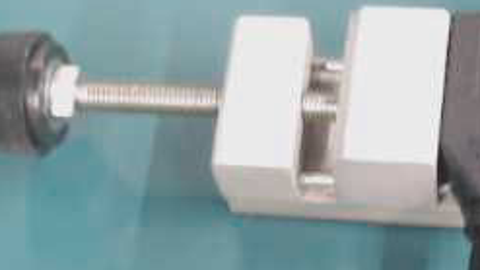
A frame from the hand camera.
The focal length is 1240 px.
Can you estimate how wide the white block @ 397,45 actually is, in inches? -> 0.5 inches.
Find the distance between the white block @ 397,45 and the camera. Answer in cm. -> 17.2 centimetres.
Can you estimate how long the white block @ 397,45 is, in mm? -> 28 millimetres.
